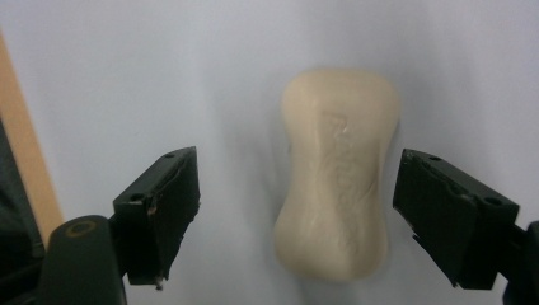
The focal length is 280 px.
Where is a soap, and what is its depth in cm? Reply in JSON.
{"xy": [337, 172], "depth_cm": 10.9}
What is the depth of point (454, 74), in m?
0.136
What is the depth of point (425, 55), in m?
0.136
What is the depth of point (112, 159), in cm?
14.3
